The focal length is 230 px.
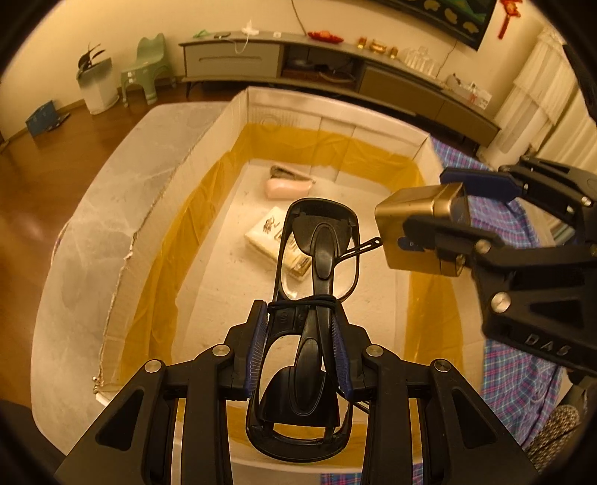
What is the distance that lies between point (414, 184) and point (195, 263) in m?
0.261

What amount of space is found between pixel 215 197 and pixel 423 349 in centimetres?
24.4

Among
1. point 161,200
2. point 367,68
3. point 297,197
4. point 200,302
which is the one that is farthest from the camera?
point 367,68

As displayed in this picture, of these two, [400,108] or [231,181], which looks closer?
[231,181]

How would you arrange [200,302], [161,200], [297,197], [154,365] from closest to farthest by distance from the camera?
[154,365], [161,200], [200,302], [297,197]

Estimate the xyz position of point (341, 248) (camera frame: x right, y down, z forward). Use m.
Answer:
(0.029, 0.001, 0.140)

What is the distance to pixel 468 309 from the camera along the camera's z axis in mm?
130

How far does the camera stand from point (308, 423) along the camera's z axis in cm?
8.2

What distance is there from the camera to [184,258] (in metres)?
0.177

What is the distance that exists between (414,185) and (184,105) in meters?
0.473

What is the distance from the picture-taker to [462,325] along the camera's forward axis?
130mm

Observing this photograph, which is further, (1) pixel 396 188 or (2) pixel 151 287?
(1) pixel 396 188

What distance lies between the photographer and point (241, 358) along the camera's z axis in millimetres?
74

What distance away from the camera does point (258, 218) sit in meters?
0.266

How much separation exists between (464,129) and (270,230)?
1670 mm

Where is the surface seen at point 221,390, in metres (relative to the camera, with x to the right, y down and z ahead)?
(-0.024, 0.047, 0.063)

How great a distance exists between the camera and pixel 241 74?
3.327 feet

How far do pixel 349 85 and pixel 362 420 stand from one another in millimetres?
1486

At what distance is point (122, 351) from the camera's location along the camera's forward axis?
0.099 m

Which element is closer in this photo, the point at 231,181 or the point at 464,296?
the point at 464,296

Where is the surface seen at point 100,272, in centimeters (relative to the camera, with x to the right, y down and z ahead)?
(-23.9, 3.1, 20.5)

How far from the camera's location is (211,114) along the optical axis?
1.214ft

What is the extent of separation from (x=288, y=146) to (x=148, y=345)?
261mm
